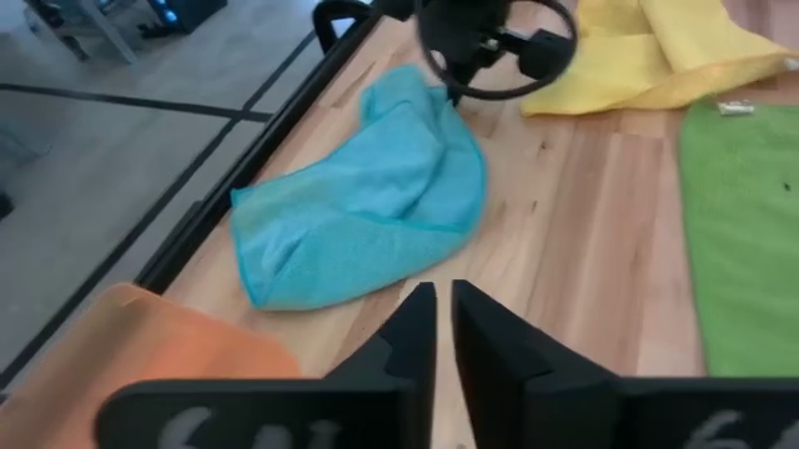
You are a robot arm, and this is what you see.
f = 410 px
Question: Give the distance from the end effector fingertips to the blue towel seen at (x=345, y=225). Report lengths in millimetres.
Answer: The blue towel seen at (x=345, y=225) is 254 millimeters away.

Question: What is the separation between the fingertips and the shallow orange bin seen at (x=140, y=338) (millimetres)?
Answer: About 338 millimeters.

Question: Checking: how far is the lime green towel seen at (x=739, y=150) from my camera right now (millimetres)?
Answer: Somewhere near 344 millimeters.

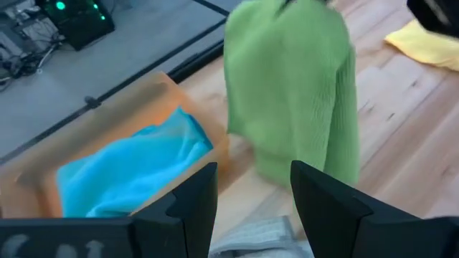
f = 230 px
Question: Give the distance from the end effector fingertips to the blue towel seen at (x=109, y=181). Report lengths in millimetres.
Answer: The blue towel seen at (x=109, y=181) is 274 millimeters away.

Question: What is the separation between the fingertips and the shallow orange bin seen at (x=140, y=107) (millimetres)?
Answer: About 339 millimeters.

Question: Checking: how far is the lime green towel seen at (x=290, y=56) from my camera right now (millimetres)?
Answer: Somewhere near 175 millimeters.

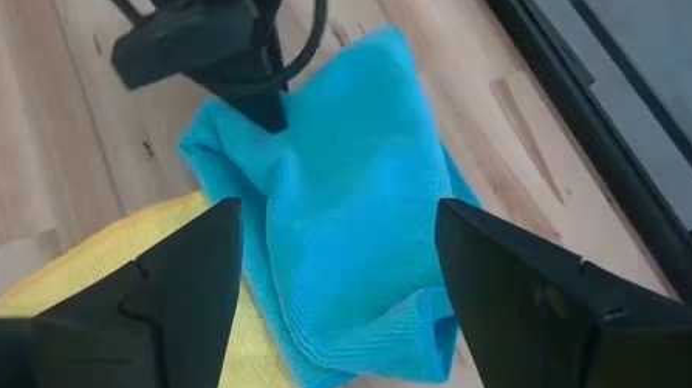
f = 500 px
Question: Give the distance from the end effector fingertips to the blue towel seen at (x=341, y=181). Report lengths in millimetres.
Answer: The blue towel seen at (x=341, y=181) is 162 millimeters away.

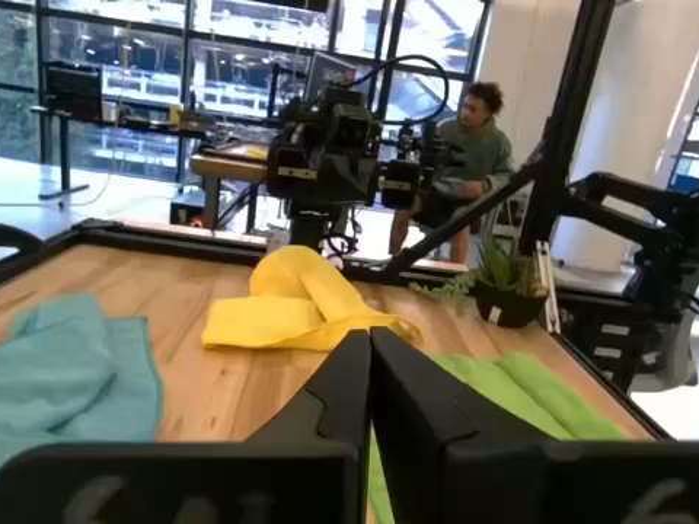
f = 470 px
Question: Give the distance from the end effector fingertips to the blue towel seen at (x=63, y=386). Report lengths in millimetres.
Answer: The blue towel seen at (x=63, y=386) is 340 millimeters away.

